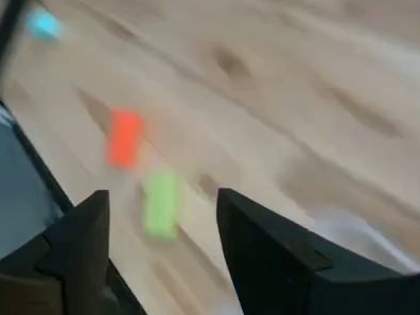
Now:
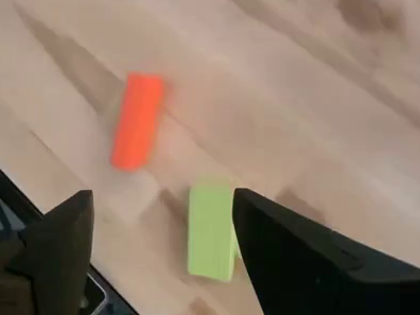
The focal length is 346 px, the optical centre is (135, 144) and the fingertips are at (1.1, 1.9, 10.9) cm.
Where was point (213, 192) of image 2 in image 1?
[162, 179]
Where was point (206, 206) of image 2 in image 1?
[157, 189]
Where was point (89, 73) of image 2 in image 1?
[105, 117]
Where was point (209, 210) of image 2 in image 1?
[159, 191]
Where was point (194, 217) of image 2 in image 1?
[151, 197]
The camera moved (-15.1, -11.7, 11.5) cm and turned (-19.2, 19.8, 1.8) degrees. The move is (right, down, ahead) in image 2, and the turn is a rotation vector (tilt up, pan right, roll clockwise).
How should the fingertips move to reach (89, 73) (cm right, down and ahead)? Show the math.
Match in image 1: (105, 117)
Lens distortion: small
Without the rotation = (105, 117) rotated by (19.2, -19.8, -1.8) degrees = (-38, -15)
Shift in x = -38 - 89 = -127 px
Pixels from centre = -38 - 135 = -173 px
Depth = (focal length * move right - pixels from centre * move ahead) / shift = (346 * (-15.1) - (-173) * 11.5) / (-127) = (-5224.6 - (-1989.5)) / (-127) = -3235.1 / (-127) = 25.5 cm
Right of the camera = (x - centre x) * depth / focal length = (89 - 135) * 25.5 / 346 = -3.4 cm
Down from the camera = (y - centre y) * depth / focal length = (73 - 144) * 25.5 / 346 = -5.2 cm
Offset = (right, down, depth) - fingertips = (-3.4, -5.2, 25.5) - (1.1, 1.9, 10.9) = (-4.5, -7.1, 14.6) cm
Between the fingers? no
